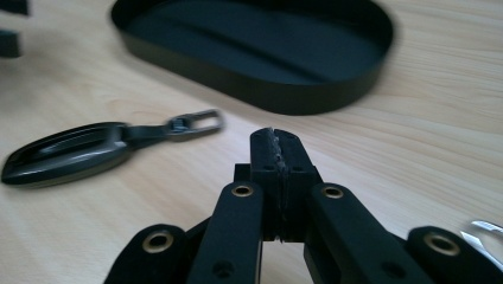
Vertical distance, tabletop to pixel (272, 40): 0 cm
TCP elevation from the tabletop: 5 cm
